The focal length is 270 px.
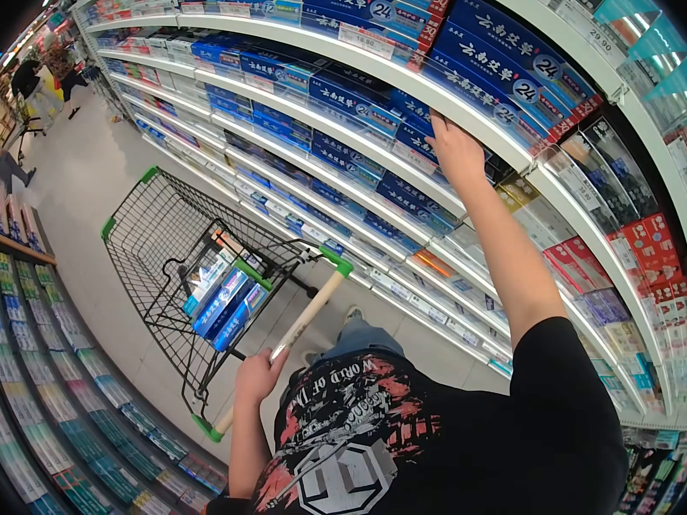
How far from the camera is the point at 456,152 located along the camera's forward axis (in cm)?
38.0

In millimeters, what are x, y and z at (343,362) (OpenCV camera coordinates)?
(-1, 189, 453)

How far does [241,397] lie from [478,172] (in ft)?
1.931

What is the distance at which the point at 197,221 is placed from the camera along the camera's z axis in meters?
1.026

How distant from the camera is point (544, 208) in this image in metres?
0.401

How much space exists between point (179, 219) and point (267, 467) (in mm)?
1087

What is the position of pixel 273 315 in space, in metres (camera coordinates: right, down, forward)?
(-0.379, 0.311, 1.368)

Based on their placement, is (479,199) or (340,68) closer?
(479,199)

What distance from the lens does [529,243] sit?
1.026 ft

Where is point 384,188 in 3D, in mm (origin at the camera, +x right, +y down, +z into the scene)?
(110, -188, 695)

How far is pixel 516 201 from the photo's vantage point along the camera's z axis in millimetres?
440

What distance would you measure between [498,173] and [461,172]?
160mm

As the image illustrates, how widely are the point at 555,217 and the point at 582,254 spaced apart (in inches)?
4.86

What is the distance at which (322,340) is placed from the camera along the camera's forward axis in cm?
137.1

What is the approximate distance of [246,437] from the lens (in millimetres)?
381

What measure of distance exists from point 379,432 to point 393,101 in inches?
21.90

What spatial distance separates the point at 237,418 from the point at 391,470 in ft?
1.132

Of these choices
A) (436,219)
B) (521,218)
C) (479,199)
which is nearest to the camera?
(479,199)

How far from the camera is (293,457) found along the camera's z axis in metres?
0.245

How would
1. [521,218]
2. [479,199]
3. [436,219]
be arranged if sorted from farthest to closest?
[436,219] → [521,218] → [479,199]

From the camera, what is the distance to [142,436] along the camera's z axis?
0.823 metres
